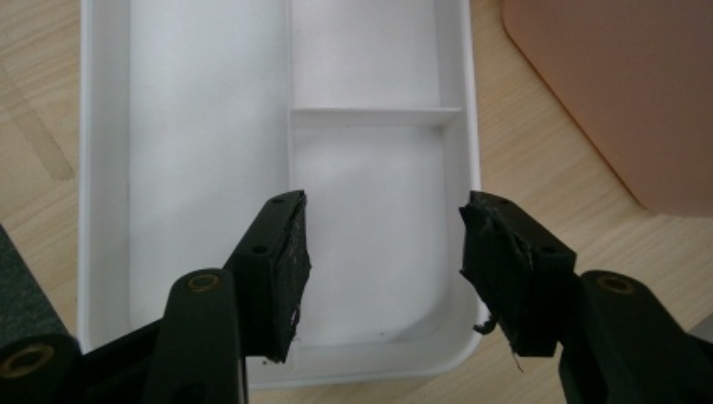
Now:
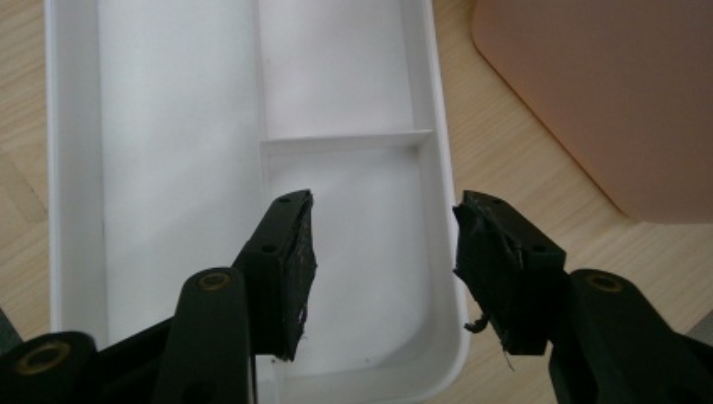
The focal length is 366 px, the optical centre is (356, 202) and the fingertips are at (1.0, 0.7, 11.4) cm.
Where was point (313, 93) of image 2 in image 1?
[342, 66]
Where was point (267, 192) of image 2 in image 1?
[291, 164]
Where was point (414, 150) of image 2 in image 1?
[439, 130]
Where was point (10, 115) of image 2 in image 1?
[39, 71]
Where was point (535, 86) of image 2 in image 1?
[564, 72]
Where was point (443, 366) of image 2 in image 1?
[457, 343]
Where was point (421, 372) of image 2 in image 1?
[435, 348]
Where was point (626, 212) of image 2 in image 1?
[644, 204]
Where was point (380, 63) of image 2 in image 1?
[410, 39]
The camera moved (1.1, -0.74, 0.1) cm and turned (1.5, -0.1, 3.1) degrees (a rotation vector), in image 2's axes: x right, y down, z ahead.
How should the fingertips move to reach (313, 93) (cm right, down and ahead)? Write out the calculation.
Same point in image 1: (342, 66)
Lens distortion: small
With the camera's turn undone = (342, 66) rotated by (-1.5, 0.1, -3.1) degrees = (336, 78)
Parallax in x = 336 - 313 = 23 px
Pixels from centre = 336 - 356 = -20 px
Depth = (focal length × move right - pixels from centre × move ahead) / parallax = (366 × 1.1 - (-20) × 0.1) / 23 = (402.6 - (-2)) / 23 = 404.6 / 23 = 17.6 cm
Right of the camera = (x - centre x) × depth / focal length = (313 - 356) × 17.6 / 366 = -2.1 cm
Down from the camera = (y - centre y) × depth / focal length = (93 - 202) × 17.6 / 366 = -5.2 cm
Offset = (right, down, depth) - fingertips = (-2.1, -5.2, 17.6) - (1.0, 0.7, 11.4) = (-3.1, -5.9, 6.2) cm
Between the fingers? no
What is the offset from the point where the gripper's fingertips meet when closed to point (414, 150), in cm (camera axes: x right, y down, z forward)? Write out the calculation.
Same point in image 1: (439, 130)
Lens distortion: small
With the camera's turn undone = (439, 130) rotated by (-1.5, 0.1, -3.1) degrees = (436, 136)
Parallax in x = 436 - 414 = 22 px
Pixels from centre = 436 - 356 = 80 px
Depth = (focal length × move right - pixels from centre × move ahead) / parallax = (366 × 1.1 - 80 × 0.1) / 22 = (402.6 - 8) / 22 = 394.6 / 22 = 17.9 cm
Right of the camera = (x - centre x) × depth / focal length = (414 - 356) × 17.9 / 366 = 2.8 cm
Down from the camera = (y - centre y) × depth / focal length = (150 - 202) × 17.9 / 366 = -2.5 cm
Offset = (right, down, depth) - fingertips = (2.8, -2.5, 17.9) - (1.0, 0.7, 11.4) = (1.8, -3.2, 6.5) cm
Between the fingers? no
